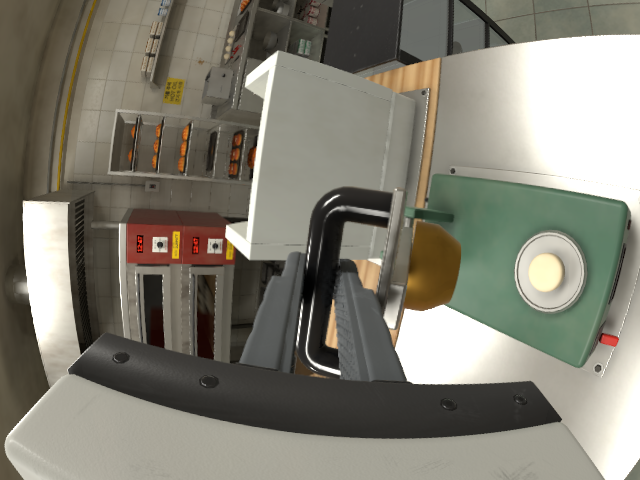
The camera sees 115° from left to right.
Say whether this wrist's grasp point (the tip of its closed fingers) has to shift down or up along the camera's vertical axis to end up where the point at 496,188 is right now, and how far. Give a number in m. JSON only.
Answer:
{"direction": "up", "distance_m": 0.098}

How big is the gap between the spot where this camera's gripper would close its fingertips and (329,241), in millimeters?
40

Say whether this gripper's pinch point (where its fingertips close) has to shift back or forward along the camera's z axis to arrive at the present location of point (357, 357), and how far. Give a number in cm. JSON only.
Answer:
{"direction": "back", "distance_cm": 10.4}

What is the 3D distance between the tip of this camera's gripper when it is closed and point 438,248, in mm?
99

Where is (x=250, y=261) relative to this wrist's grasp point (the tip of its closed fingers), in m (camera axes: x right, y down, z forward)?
(-0.752, 0.211, 3.174)

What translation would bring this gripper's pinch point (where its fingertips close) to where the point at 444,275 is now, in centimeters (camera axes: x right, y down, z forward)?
(9.8, 0.7, 3.0)

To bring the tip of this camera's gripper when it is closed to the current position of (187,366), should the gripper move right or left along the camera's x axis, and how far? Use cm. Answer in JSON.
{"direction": "left", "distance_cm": 3.2}

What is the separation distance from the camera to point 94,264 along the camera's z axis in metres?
2.545

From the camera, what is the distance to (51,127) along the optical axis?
205.6cm

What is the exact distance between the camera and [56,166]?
217.0cm

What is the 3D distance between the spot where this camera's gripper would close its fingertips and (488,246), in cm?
33.6

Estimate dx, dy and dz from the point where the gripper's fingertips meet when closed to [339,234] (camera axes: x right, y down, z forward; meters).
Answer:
(0.011, -0.024, -0.032)

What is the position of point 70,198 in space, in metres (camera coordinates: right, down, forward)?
(-1.753, -0.292, 1.744)

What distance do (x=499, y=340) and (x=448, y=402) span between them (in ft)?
1.752

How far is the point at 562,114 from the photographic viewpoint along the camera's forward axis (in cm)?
38.8

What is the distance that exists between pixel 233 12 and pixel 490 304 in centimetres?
346.6

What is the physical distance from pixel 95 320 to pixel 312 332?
3432mm

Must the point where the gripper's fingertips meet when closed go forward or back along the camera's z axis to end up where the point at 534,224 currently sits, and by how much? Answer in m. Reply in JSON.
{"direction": "forward", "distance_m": 0.157}

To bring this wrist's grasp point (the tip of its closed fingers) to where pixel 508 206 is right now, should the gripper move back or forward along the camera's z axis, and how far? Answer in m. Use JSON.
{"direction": "forward", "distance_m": 0.193}

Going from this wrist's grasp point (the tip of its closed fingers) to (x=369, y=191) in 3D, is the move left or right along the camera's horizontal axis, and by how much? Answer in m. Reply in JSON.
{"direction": "right", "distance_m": 0.026}
